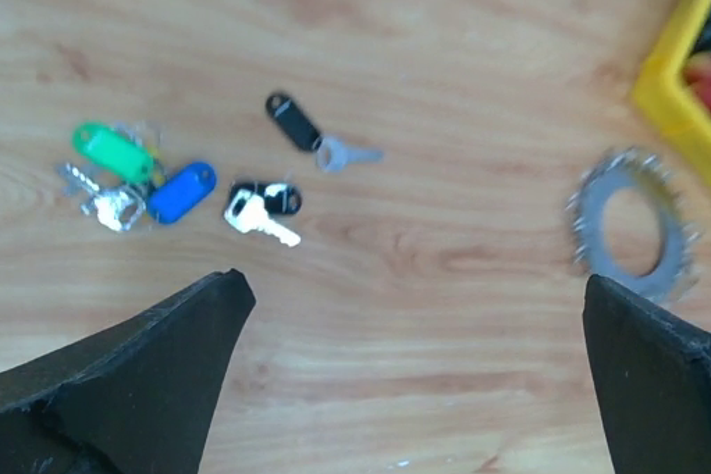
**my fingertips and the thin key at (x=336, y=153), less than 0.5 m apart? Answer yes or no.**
Yes

